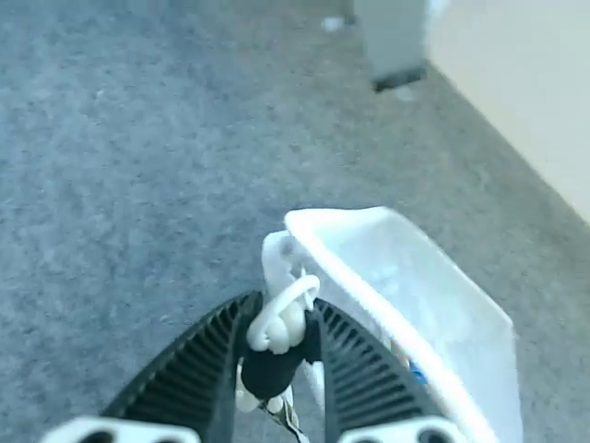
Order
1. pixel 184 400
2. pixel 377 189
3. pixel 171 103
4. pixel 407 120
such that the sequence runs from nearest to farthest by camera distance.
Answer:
pixel 184 400 < pixel 171 103 < pixel 377 189 < pixel 407 120

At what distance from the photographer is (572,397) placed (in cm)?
30.8

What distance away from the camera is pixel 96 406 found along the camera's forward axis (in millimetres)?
197

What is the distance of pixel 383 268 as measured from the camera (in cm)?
28.3

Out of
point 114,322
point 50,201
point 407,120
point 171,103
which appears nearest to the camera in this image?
point 114,322

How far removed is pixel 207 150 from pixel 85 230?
0.339ft

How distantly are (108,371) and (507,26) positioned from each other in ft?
1.565

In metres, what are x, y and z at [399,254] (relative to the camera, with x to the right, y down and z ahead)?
(0.068, 0.023, 0.299)

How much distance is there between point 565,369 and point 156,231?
317 millimetres

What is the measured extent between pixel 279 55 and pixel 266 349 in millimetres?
349

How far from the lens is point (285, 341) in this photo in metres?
0.115

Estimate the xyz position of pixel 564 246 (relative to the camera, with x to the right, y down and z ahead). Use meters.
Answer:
(0.253, 0.024, 0.407)

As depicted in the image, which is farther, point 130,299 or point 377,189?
point 377,189

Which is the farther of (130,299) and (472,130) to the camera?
(472,130)

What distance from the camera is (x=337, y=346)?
0.101m

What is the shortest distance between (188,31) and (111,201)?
195 mm

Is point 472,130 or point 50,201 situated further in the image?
point 472,130

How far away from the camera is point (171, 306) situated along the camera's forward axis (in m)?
0.235

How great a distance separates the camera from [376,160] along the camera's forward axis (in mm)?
373

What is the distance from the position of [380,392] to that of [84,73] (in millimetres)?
314

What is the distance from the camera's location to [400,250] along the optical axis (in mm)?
302

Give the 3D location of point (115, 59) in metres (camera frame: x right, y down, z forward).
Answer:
(-0.146, -0.125, 0.322)

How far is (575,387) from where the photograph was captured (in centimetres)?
31.3
